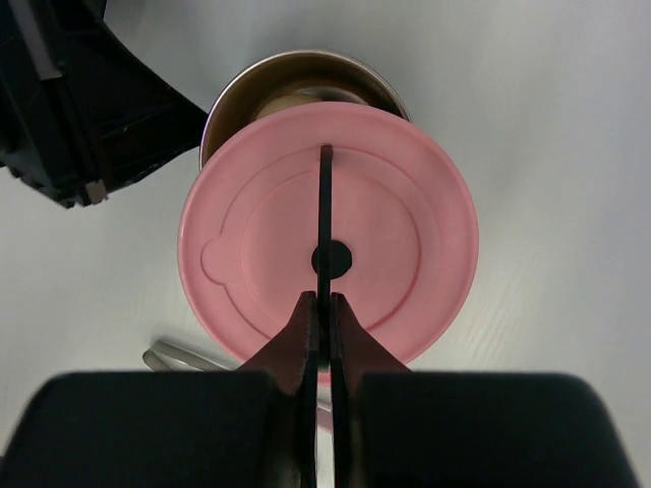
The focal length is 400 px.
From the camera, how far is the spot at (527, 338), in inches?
The camera is 11.5in from the spot at (527, 338).
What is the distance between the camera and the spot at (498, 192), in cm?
Its depth is about 26.8cm.
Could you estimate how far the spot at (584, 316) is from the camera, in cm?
Around 28.5cm.
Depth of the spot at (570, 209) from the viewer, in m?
Looks like 0.267m.
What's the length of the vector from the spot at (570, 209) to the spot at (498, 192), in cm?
That's roughly 5.0cm.
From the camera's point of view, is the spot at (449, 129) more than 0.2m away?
Yes.
